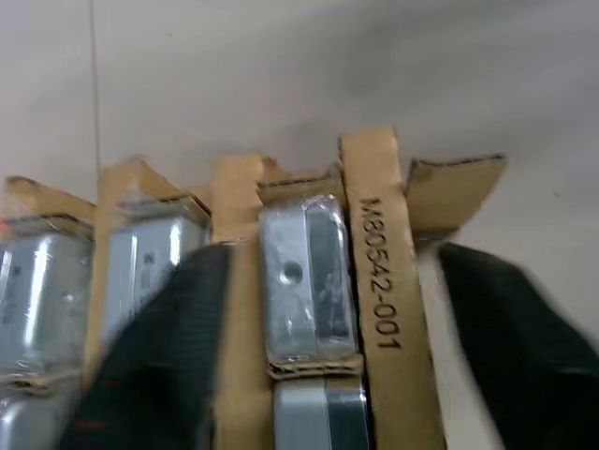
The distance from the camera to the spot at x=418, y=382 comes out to 9.5 centimetres.
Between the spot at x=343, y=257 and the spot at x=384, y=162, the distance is 3.4 centimetres.
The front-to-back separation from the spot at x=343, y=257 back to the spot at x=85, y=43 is 10.8 centimetres.
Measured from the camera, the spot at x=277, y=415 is 9.3 centimetres away.
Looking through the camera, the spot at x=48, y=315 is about 11.3 centimetres away.
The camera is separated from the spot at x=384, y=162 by 11.2 centimetres.
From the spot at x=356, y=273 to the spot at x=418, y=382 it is 3.3 centimetres.
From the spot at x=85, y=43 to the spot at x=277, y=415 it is 22.1 centimetres.
